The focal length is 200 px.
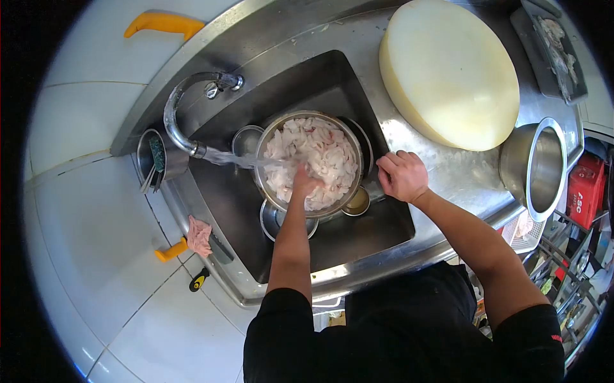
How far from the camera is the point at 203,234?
50.1 cm

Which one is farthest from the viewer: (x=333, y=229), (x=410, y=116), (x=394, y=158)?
(x=333, y=229)

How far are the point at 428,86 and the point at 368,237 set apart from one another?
48.6cm

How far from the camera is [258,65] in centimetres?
36.9

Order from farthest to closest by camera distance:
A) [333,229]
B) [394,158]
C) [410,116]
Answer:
1. [333,229]
2. [394,158]
3. [410,116]

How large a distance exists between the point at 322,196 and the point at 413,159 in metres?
0.375

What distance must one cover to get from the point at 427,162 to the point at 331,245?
0.403 m

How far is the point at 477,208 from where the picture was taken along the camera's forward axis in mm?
429

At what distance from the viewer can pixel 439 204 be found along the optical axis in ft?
1.098

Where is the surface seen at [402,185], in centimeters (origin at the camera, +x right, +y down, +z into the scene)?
(16.4, -2.0, 38.7)

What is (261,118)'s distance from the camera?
69.5 centimetres

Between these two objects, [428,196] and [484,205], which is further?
[484,205]

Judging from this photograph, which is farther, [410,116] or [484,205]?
[484,205]

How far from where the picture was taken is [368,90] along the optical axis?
37.6 centimetres

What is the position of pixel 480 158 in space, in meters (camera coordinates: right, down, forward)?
(0.410, -0.095, 0.388)

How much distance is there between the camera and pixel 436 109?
303 mm

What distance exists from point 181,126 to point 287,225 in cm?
41.6

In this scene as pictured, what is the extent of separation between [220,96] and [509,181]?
2.555ft

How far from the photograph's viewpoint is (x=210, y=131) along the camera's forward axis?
62.0 cm

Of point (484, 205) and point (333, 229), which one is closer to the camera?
point (484, 205)

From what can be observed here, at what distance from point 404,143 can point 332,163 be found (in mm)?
290

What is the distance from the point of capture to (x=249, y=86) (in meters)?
0.392

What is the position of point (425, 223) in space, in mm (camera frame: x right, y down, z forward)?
(264, 75, 463)
